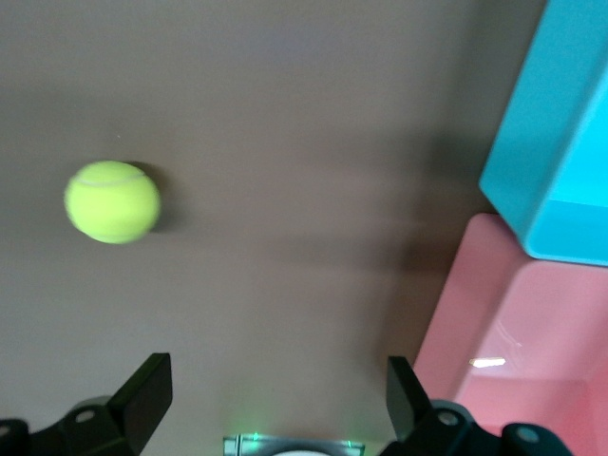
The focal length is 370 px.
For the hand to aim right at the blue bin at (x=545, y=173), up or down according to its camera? up
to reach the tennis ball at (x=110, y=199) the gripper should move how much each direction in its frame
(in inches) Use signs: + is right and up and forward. [-5.5, 2.7, 5.0]
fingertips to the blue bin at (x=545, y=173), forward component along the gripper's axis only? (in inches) 3.1
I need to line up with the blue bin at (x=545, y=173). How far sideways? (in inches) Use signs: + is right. 6.5
